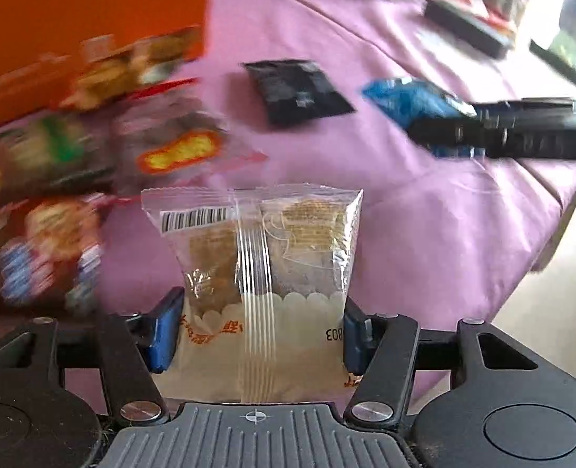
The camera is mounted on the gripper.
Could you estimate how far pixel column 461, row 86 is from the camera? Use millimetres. 387 millimeters
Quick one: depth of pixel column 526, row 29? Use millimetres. 1553 millimeters
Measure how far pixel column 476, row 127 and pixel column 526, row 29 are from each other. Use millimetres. 2035 millimeters
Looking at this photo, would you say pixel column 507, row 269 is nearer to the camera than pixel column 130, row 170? no
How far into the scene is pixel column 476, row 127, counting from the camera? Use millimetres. 187 millimeters
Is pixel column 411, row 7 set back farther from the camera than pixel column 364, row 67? yes
